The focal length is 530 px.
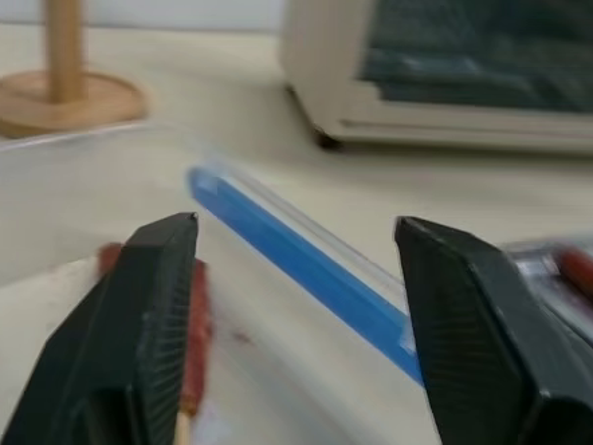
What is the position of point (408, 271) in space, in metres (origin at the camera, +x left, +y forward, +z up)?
(-0.020, 0.099, -0.009)

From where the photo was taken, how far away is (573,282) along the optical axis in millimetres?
307

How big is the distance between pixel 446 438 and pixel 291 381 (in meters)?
0.134

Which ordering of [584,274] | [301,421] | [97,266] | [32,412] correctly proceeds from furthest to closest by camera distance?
[584,274], [97,266], [301,421], [32,412]

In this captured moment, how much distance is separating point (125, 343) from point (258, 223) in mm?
164

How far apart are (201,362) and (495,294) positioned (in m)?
0.146

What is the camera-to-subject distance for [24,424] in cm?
5.8

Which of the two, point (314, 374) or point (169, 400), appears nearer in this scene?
point (169, 400)

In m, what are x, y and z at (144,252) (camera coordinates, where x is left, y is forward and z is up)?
(0.022, 0.076, -0.004)

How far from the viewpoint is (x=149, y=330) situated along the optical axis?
65mm

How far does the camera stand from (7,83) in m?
0.377

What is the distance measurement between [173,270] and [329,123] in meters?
0.315

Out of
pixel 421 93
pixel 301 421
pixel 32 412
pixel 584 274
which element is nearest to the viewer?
pixel 32 412

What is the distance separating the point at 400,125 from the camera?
376mm

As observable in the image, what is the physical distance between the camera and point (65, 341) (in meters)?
0.065

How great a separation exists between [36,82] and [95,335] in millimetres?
385

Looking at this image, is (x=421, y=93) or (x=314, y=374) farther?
(x=421, y=93)

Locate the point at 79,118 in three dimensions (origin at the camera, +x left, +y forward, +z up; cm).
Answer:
(14.6, 34.5, 7.0)

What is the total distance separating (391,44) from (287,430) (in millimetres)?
257

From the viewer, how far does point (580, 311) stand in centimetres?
28.4

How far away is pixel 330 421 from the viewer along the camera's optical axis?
7.74 inches

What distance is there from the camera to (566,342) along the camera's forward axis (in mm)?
65
